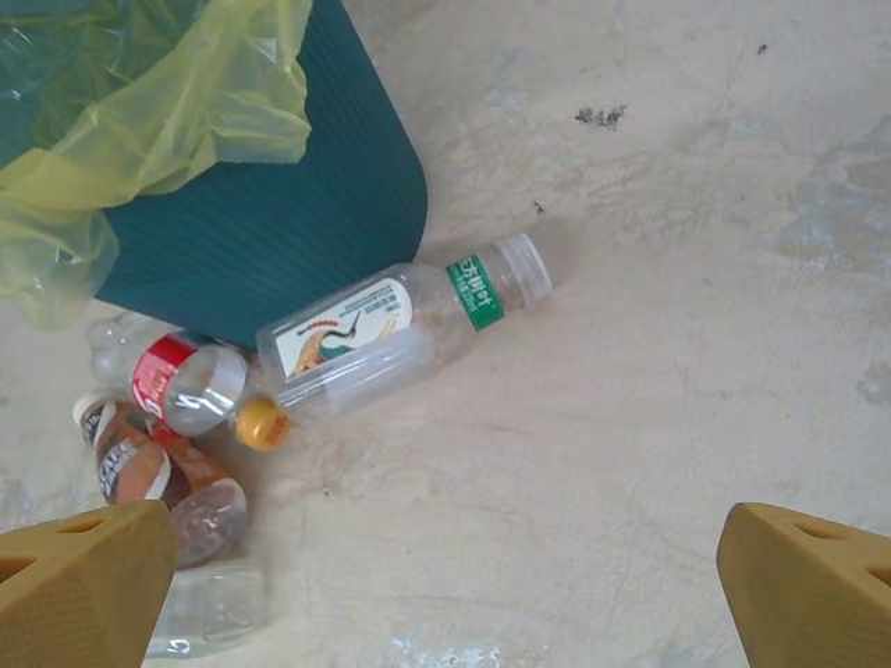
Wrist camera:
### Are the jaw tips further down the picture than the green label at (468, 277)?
Yes.

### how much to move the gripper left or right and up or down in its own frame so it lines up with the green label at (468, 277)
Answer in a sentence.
The gripper should go 1.1 cm right and 3.6 cm down.

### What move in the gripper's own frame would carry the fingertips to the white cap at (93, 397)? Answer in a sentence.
The fingertips will meet the white cap at (93, 397) after a gripper-frame move of 25.2 cm left, 14.5 cm down and 25.3 cm forward.

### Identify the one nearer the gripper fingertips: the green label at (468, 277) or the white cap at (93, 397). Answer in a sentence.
That's the green label.

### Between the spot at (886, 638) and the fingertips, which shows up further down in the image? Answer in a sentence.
In the image, the spot at (886, 638) appears further down.

